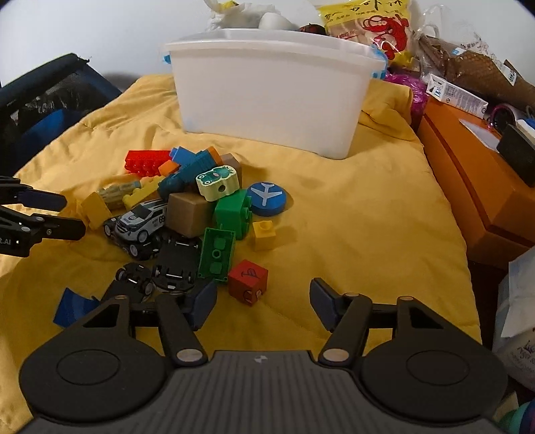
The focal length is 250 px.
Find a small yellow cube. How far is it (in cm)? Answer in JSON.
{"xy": [263, 234], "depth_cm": 18.8}
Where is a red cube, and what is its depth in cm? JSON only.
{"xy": [248, 281], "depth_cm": 15.6}
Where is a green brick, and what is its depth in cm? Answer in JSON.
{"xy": [217, 255], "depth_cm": 17.4}
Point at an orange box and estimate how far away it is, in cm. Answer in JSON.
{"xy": [474, 186], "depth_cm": 20.7}
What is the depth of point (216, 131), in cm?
32.2
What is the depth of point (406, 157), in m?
0.305
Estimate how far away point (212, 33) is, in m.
0.319
